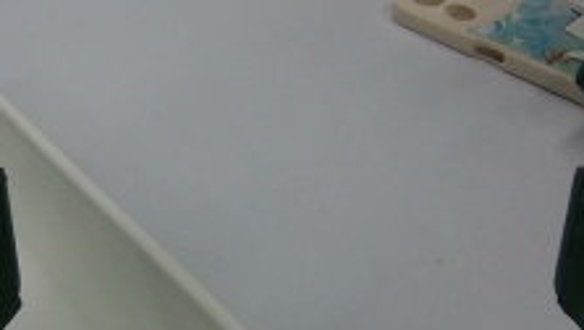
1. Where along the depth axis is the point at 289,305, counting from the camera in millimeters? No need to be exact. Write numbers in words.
Two hundred twelve millimetres.
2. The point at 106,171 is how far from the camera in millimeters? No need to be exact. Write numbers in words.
Two hundred fifty-two millimetres.
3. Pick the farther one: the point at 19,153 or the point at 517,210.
The point at 517,210.
